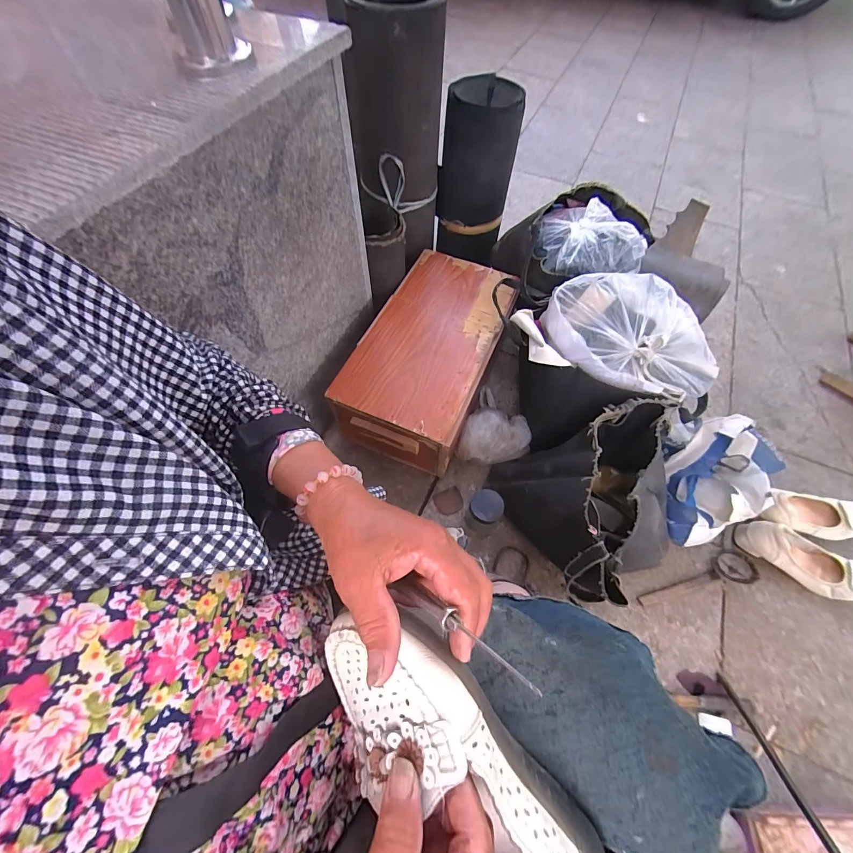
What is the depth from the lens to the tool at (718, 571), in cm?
71.3
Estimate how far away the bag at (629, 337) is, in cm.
65.3
